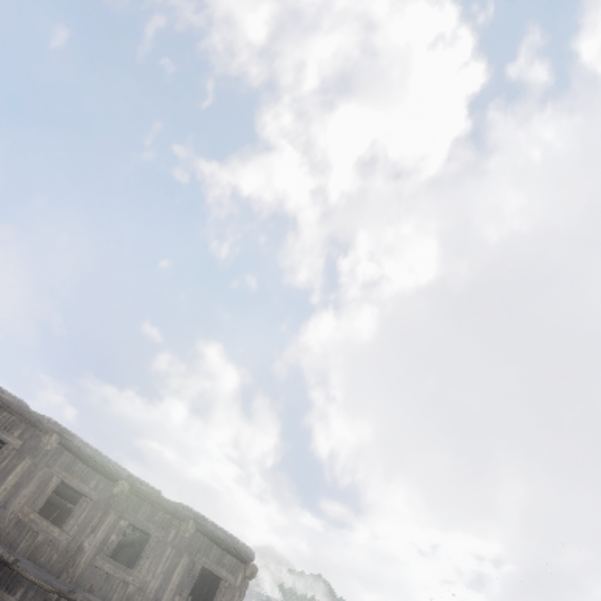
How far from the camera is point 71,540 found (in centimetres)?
1225

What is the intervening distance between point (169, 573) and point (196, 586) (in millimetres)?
3829

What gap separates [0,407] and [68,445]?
6.40ft

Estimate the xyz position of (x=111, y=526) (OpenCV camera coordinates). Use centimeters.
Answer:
(-496, 592, 1288)

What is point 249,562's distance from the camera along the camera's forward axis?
14351mm

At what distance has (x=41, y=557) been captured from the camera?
1177cm

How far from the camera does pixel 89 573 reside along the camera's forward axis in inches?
479

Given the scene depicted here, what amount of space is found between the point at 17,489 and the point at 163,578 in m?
4.37

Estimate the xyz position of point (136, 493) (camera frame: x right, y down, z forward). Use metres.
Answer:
(-4.51, 5.31, 13.53)

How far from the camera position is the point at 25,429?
1273 cm

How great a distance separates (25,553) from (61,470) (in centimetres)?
196

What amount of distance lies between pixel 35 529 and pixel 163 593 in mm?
3656

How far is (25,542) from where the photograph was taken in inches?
461

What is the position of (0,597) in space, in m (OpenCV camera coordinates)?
(-6.72, 6.64, 10.93)

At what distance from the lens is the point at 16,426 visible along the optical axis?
12647 millimetres

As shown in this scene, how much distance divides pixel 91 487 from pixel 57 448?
4.52 feet

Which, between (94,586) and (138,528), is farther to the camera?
(138,528)

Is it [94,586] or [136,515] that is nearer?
[94,586]

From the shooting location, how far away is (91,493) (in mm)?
12883

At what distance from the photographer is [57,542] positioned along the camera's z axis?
39.3 ft
